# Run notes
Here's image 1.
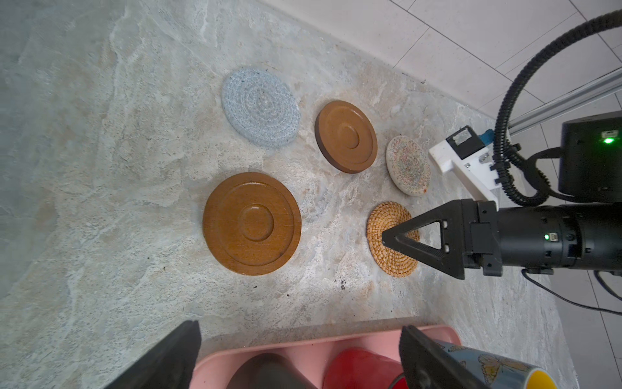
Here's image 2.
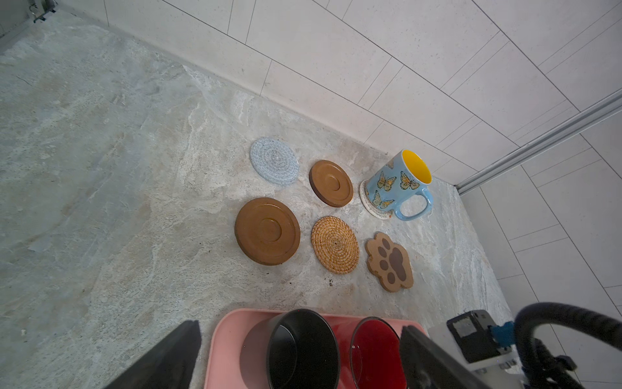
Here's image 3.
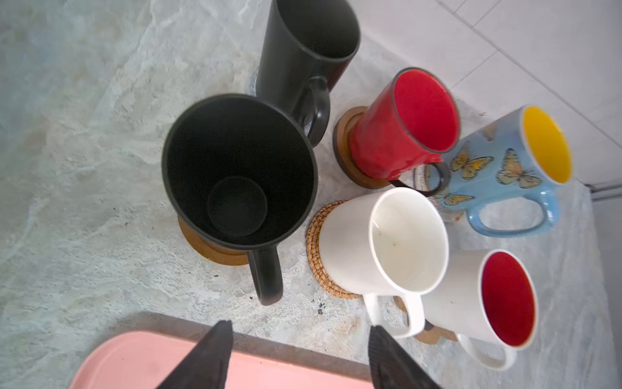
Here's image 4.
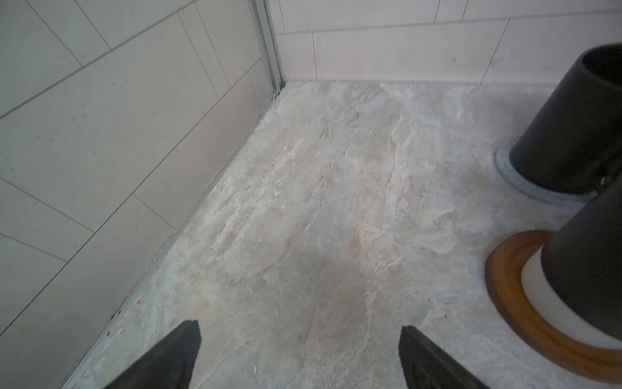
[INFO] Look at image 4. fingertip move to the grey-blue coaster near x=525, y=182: right 10.0 inches; up 0.1 inches; forward 6.5 inches
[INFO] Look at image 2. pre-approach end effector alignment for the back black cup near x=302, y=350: right 0.2 inches; down 7.8 inches
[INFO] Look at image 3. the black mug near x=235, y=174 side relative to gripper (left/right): left
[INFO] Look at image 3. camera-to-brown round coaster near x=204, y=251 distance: 8.0 inches
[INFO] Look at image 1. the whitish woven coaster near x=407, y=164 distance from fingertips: 14.4 inches
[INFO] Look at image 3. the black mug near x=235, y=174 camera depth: 8.5 inches
